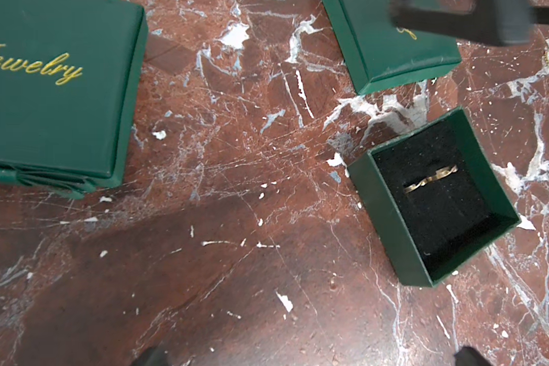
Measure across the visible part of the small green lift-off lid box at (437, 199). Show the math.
Physical span ≈ 8.7 cm
Edges: (376, 230), (492, 172)
Apparent span = √((492 - 376)² + (230 - 172)²) = 130 px
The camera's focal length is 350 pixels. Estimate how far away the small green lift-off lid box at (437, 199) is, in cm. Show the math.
Depth = focal length × physical span / apparent span = 350 × 8.7 / 130 = 23.4 cm
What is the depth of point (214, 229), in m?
0.193
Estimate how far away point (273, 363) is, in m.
0.187
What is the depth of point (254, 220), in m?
0.201
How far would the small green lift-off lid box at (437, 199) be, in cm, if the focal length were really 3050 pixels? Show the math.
Depth = focal length × physical span / apparent span = 3050 × 8.7 / 130 = 204.1 cm
